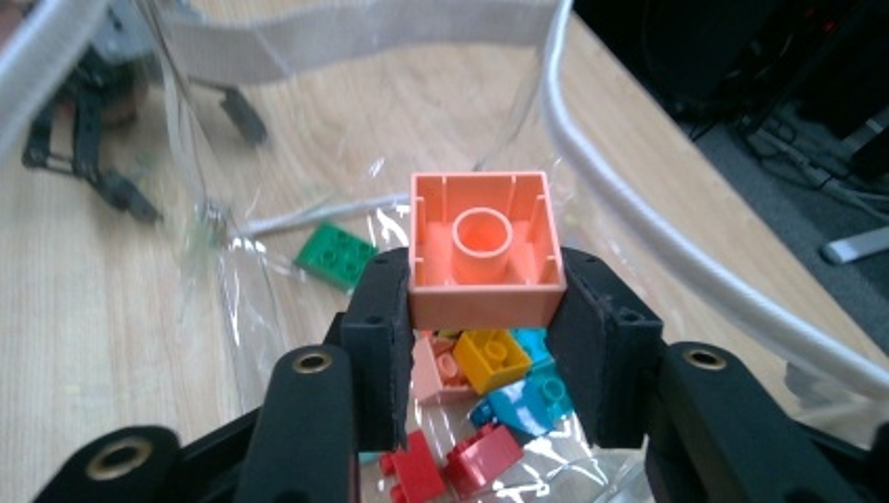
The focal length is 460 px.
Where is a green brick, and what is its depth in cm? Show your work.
Pixel: (334, 256)
Endpoints: (324, 277), (346, 232)
Size in the image = √((346 − 324)² + (277 − 232)²) = 50 px
Real size ≈ 3.2 cm
Depth = focal length × real size / size in the image = 460 × 3.2 / 50 = 29.4 cm
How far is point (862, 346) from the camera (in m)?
0.360
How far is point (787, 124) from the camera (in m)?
1.757
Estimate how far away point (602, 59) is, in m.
0.519
